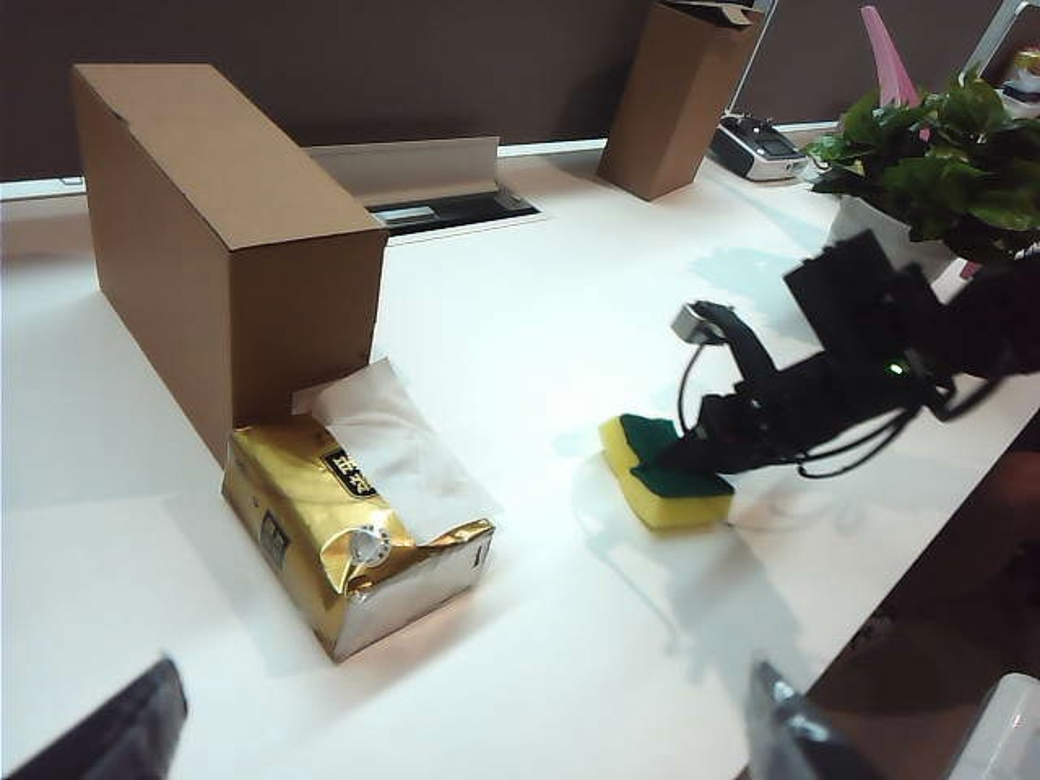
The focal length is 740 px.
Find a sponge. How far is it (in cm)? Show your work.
Pixel: (667, 496)
Edges: (610, 421), (705, 524)
Size in pixels = sqrt((705 - 610)^2 + (524 - 421)^2) = 140 px
Actual size: about 10.5 cm
Distance = focal length * actual size / size in pixels = 740 * 10.5 / 140 = 55.5 cm
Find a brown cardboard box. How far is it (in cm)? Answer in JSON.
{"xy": [239, 260], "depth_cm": 36.8}
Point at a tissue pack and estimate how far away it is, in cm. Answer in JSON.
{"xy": [345, 556], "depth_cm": 38.3}
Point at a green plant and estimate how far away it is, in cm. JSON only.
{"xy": [948, 163], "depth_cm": 76.2}
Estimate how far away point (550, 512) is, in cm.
52.7
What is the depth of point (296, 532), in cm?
39.5
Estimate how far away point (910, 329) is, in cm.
45.0
